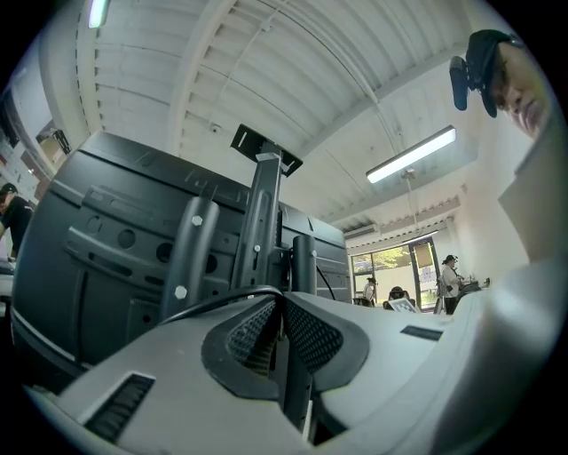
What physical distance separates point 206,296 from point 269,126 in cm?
167.5

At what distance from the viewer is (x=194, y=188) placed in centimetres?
31.3

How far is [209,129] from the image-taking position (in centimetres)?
128.6

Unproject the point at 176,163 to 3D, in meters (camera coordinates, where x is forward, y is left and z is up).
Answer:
(0.314, 0.310, 0.179)

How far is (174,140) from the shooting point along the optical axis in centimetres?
118.5

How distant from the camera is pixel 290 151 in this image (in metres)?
1.639

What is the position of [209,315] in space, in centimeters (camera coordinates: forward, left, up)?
(6.5, 4.3, -5.5)

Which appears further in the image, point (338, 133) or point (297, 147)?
point (297, 147)

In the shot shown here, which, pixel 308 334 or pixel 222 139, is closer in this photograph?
pixel 308 334

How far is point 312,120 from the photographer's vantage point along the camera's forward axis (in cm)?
123.1

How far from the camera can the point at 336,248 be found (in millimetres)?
606

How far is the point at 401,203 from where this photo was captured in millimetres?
2550

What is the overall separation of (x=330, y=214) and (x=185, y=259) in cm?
334.6

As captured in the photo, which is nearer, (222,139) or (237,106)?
(237,106)

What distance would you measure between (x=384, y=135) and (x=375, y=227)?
276.0 cm

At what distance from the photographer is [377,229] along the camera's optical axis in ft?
10.961

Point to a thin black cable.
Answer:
(213,302)

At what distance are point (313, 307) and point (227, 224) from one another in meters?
0.306
